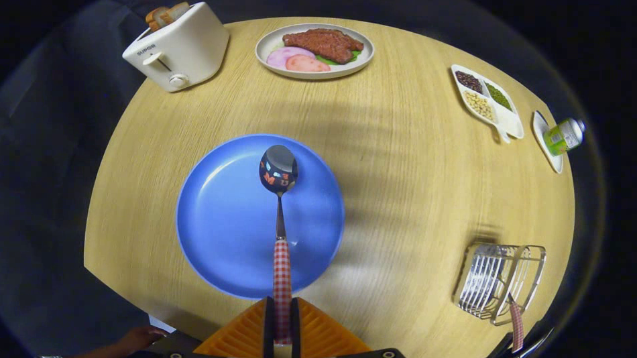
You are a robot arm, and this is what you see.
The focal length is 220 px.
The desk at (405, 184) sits ten inches from the camera.
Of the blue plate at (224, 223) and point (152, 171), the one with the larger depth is point (152, 171).
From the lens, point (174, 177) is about eleven inches away.
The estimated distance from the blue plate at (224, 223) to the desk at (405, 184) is nine inches.
